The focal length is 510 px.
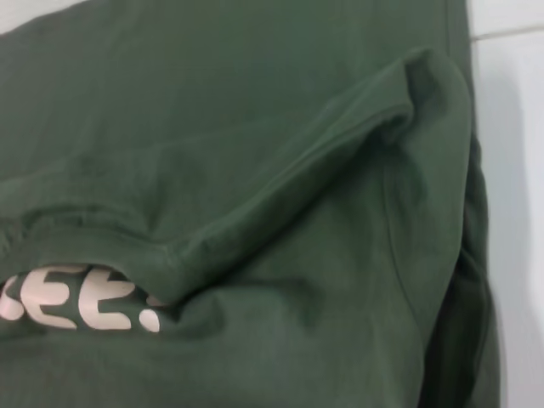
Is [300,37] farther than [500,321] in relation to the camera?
Yes

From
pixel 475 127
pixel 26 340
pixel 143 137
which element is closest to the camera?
pixel 475 127

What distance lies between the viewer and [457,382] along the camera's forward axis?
226mm

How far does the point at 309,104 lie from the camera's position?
33.0 cm

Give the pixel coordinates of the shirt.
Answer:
(255, 102)

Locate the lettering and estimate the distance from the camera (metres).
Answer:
(91, 301), 0.310 metres

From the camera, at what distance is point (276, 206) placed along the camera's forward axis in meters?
0.287

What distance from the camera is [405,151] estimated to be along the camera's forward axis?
0.282 m

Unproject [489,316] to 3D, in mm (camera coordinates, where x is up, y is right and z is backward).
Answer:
(-50, 94, -231)

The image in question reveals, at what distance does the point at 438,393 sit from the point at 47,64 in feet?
1.435

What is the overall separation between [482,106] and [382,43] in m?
0.082

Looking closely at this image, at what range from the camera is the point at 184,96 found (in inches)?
15.05

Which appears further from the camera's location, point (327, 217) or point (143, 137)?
point (143, 137)

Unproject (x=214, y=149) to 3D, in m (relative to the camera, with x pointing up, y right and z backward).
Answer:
(0.038, -0.042, -0.345)

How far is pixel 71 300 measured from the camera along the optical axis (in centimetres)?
31.5

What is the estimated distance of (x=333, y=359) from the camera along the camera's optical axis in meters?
0.243

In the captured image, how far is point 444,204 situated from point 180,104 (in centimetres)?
21.1

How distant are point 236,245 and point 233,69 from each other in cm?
14.9

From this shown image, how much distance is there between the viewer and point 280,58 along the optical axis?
361mm
